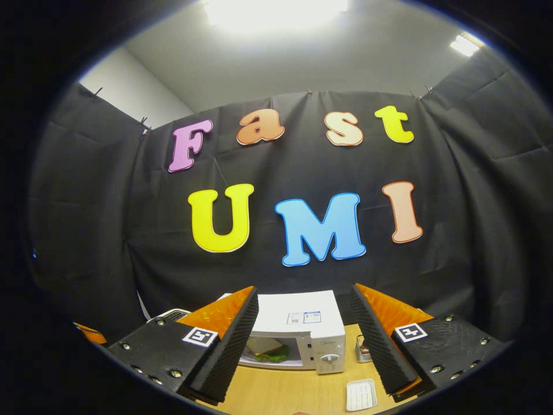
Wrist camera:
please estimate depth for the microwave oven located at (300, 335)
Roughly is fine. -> Seen from the camera, the microwave oven located at (300, 335) lies at a depth of 33 centimetres.
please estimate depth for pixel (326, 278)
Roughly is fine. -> Seen from the camera, pixel (326, 278) lies at a depth of 68 centimetres.
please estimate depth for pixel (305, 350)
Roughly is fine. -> Seen from the camera, pixel (305, 350) lies at a depth of 33 centimetres.
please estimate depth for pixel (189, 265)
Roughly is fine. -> Seen from the camera, pixel (189, 265) lies at a depth of 76 centimetres.
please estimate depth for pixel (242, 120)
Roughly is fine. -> Seen from the camera, pixel (242, 120) lies at a depth of 83 centimetres.
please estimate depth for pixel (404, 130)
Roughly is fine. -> Seen from the camera, pixel (404, 130) lies at a depth of 73 centimetres.
